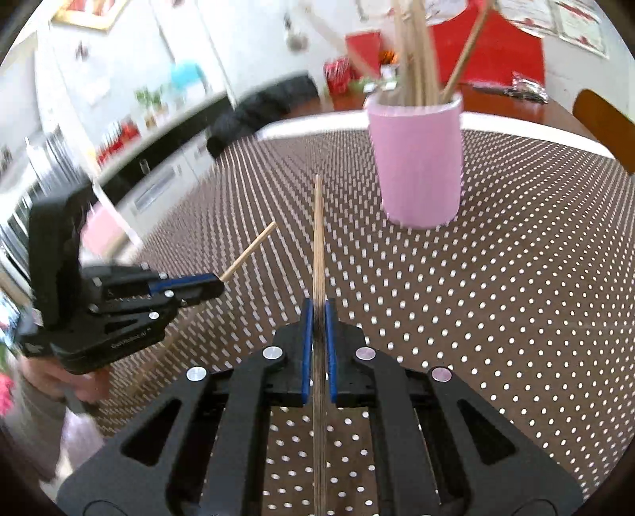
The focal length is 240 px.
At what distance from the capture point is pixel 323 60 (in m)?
0.869

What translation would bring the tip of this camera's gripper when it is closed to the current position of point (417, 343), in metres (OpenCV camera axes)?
(0.062, 0.027, 0.011)

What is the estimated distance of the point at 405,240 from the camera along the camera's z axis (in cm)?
20.1

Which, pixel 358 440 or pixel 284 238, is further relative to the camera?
pixel 284 238

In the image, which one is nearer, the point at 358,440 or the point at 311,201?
the point at 358,440

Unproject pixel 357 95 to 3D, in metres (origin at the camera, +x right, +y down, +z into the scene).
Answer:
(0.112, -0.432, 0.606)

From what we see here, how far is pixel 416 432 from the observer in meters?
0.043

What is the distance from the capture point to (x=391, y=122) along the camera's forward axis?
0.155m

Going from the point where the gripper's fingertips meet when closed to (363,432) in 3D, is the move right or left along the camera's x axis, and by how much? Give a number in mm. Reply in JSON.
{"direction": "right", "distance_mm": 25}

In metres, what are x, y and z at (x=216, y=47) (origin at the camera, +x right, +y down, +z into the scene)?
(-0.580, -1.118, 0.950)

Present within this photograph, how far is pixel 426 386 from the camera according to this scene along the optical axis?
2.46 inches

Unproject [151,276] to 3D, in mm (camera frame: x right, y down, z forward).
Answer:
(-126, 23, 153)

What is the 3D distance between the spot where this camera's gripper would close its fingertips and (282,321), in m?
0.065

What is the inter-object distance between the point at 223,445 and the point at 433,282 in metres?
0.167

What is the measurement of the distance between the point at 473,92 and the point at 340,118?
1.308 ft

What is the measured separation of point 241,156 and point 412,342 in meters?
0.464

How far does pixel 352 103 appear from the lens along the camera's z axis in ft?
1.801

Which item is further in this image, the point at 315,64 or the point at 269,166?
the point at 315,64

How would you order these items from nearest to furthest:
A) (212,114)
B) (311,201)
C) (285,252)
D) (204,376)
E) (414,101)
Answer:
(204,376) < (414,101) < (285,252) < (311,201) < (212,114)

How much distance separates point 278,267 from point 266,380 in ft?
0.523

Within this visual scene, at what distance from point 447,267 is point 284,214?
0.602 ft

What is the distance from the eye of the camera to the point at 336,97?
0.637m

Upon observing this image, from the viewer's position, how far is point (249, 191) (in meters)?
0.346

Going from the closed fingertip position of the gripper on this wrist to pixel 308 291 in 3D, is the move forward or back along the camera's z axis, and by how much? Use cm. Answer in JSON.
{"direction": "forward", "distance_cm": 6.6}

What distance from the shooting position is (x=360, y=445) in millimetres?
105

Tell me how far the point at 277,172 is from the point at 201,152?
102.3 centimetres

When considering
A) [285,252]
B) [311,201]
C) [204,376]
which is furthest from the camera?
[311,201]
